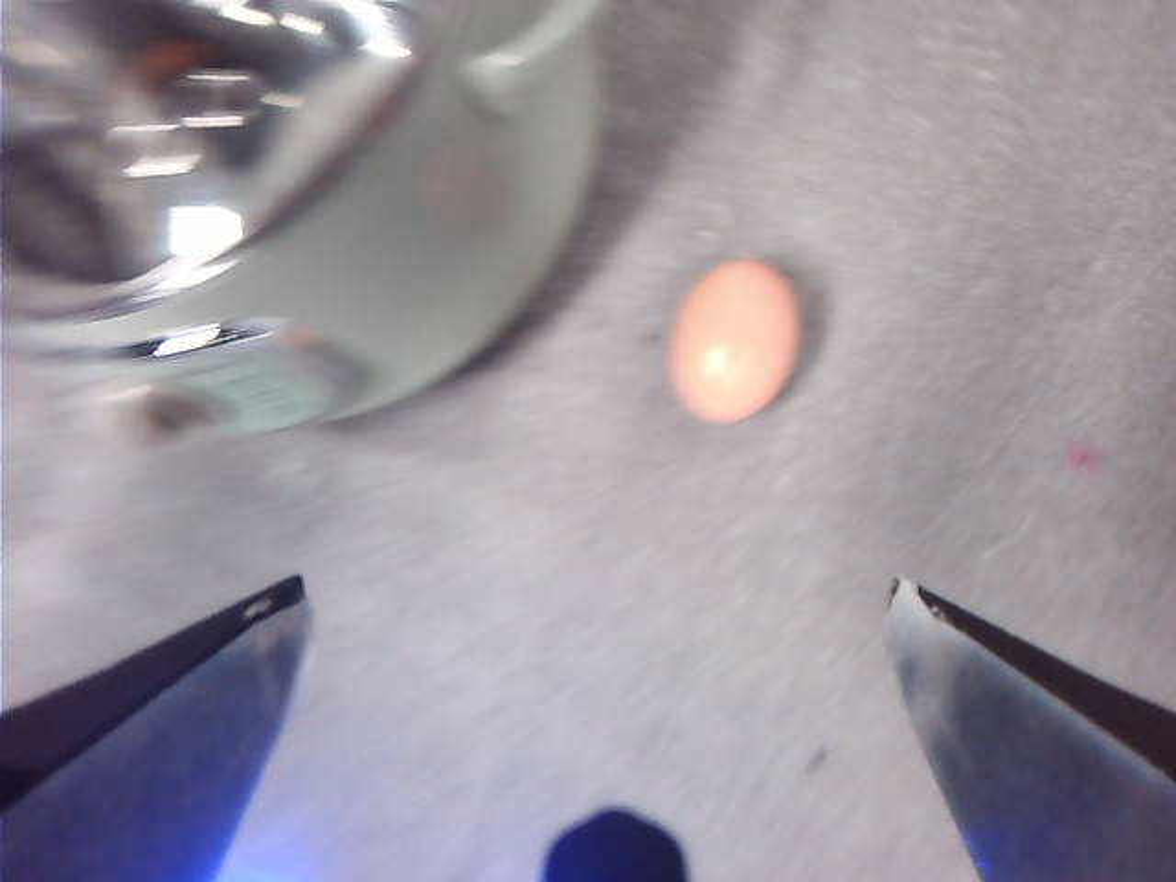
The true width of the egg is 1.8 in.
